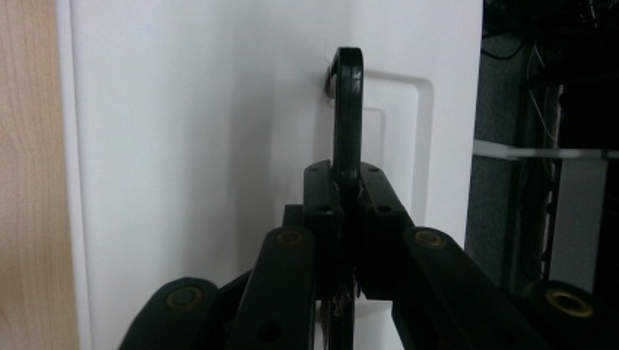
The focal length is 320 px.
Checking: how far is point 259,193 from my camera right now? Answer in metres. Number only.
0.17
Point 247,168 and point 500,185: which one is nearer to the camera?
point 247,168
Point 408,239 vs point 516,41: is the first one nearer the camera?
Yes.
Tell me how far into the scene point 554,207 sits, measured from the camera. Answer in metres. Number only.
1.69
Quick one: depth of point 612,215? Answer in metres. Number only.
1.24
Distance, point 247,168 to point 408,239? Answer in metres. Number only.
0.11
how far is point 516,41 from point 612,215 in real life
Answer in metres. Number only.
0.87
